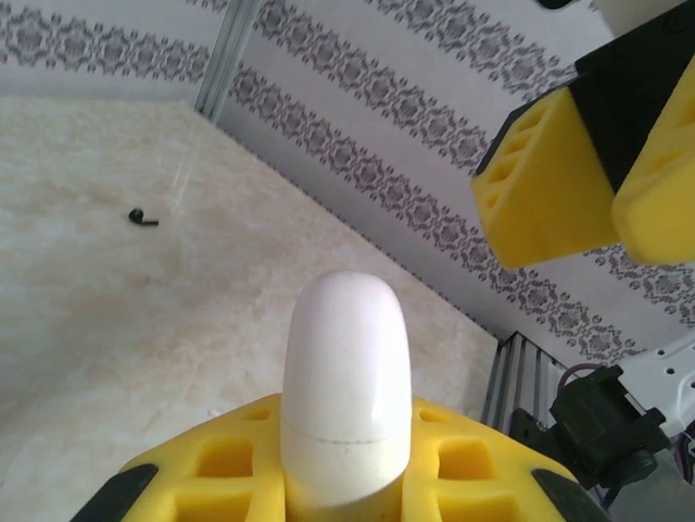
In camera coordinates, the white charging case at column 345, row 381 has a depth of 0.06 meters.
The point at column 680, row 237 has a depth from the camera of 0.08 meters.
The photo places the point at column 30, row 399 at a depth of 0.28 meters.
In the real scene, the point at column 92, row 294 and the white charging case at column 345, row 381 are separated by 0.38 meters, point to point.
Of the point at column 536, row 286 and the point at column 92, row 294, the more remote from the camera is the point at column 536, row 286.
